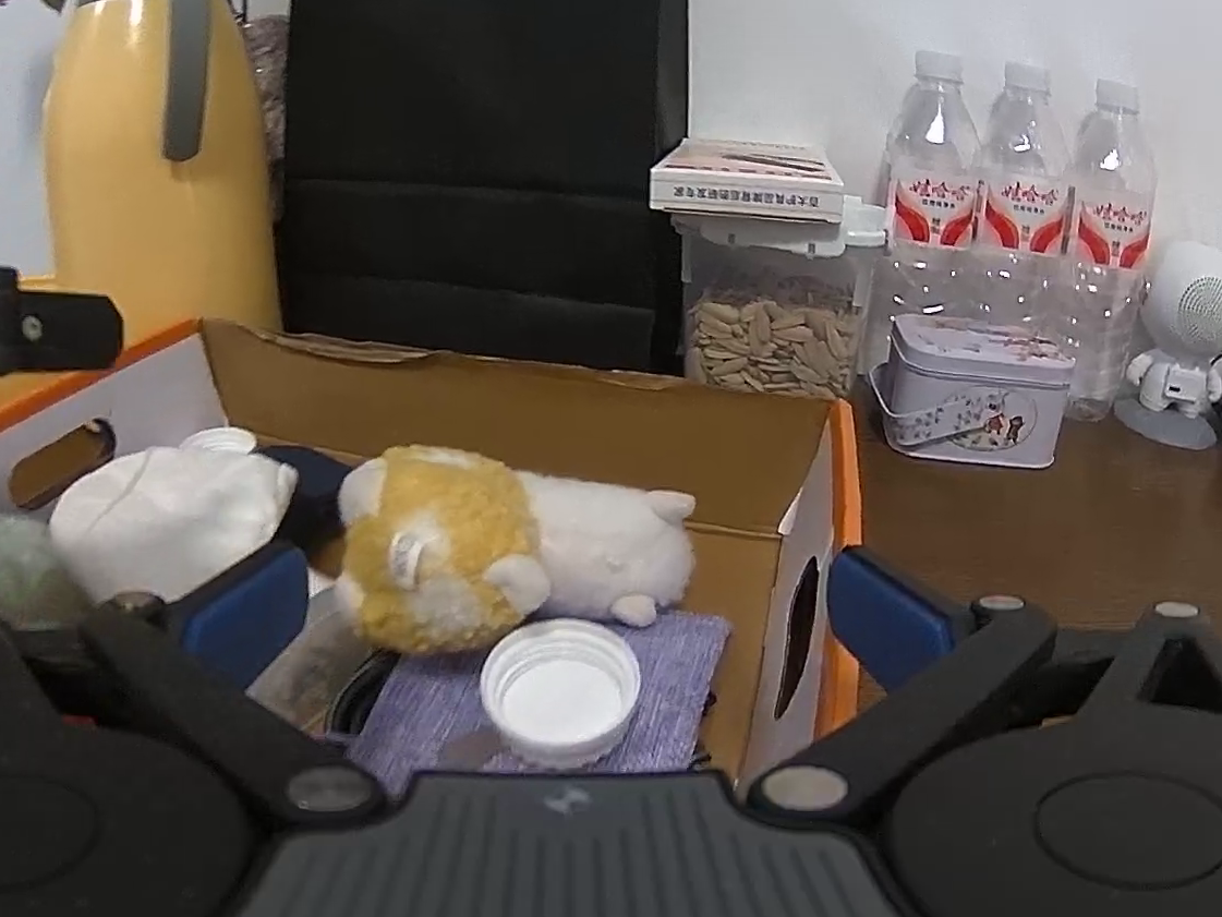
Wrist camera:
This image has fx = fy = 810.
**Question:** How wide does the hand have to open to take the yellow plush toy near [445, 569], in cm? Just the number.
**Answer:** 5.2

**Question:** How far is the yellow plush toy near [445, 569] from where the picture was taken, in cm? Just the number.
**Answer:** 19.8

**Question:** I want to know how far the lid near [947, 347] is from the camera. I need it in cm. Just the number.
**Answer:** 41.7

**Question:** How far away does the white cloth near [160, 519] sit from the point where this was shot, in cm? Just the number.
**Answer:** 23.9

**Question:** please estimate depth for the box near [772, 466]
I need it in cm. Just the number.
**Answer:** 33.5

